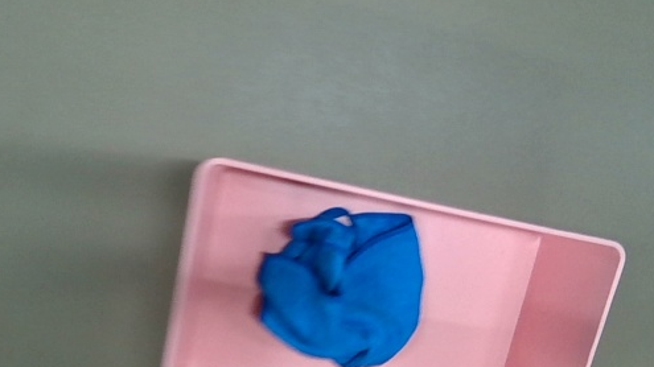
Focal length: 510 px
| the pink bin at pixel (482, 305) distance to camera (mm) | 488 |
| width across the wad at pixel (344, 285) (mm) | 147 |
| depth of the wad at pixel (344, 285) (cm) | 41.7 |
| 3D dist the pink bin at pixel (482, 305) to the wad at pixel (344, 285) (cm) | 15.5 |
